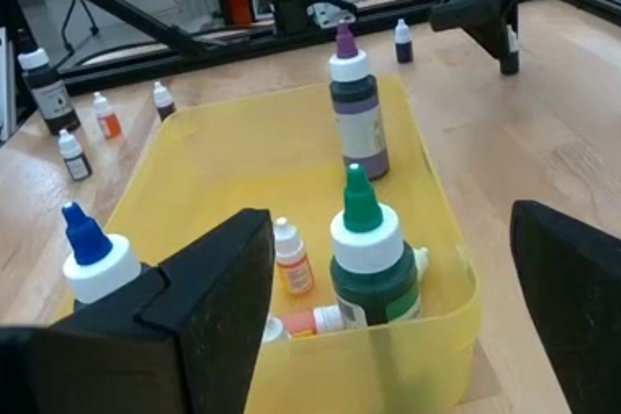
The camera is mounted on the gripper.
Q: What vertical offset, in the gripper frame, lies between the green-capped bottle near (371,264) and the gripper's approach axis? Measure in millimeters.
A: Measured in the wrist cam image, the green-capped bottle near (371,264)'s vertical distance from the end effector's aim line is 60 mm down.
Q: Does aligning the hand with the yellow tray near (245,153) involve moving right? Yes or no?
A: No.
Q: What forward advance puts the fingertips level with the green-capped bottle near (371,264)? Measure in millimeters.
A: Along where the gripper points, the separation between its tips and the green-capped bottle near (371,264) is 71 mm.
Q: fingertips to the yellow tray near (245,153), forward component along the gripper's axis only? Measure in millimeters.
A: Looking down the gripper's axis, the fingertips are behind the yellow tray near (245,153) by 307 mm.
